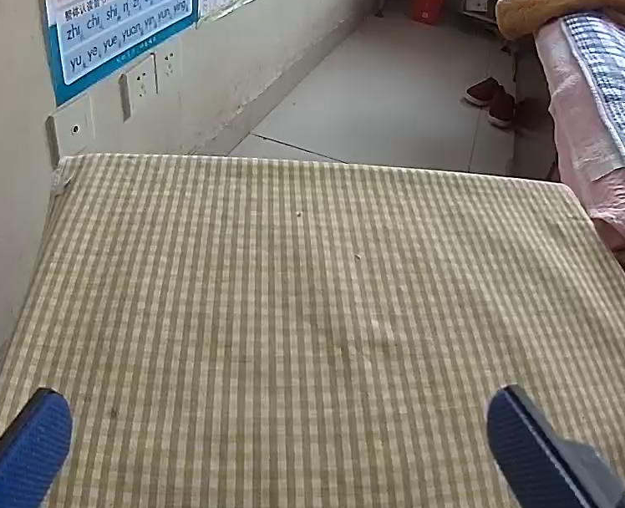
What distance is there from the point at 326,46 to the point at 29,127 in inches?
54.53

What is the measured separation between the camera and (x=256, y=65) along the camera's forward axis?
1299 millimetres

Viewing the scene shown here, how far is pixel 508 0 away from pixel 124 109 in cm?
121.8

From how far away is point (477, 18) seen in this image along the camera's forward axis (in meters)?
2.26

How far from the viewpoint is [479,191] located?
1.732 feet

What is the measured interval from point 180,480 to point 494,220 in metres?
0.38

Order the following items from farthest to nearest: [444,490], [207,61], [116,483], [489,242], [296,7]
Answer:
1. [296,7]
2. [207,61]
3. [489,242]
4. [444,490]
5. [116,483]

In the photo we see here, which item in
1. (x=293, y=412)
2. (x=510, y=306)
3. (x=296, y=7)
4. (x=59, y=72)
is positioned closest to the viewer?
(x=293, y=412)

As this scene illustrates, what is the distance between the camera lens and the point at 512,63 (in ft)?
6.82

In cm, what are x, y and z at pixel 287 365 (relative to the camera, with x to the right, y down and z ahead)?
(-1.7, 7.7, 35.2)

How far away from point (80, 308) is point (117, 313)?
1.23 inches

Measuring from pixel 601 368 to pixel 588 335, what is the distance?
1.39 inches

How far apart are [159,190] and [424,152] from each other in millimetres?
1103

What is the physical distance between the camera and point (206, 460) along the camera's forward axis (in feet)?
0.96

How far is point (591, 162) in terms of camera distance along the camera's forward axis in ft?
2.06

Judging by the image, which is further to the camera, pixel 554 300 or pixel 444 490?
pixel 554 300

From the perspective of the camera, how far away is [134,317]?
360mm

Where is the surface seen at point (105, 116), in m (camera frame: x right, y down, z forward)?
(-0.343, -0.230, 0.788)

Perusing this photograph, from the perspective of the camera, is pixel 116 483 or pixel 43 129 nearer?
pixel 116 483

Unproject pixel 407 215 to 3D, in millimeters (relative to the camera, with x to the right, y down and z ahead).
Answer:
(91, -36, 485)

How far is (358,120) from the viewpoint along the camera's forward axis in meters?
1.52

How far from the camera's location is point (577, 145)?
72.5cm

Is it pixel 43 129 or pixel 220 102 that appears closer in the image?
pixel 43 129
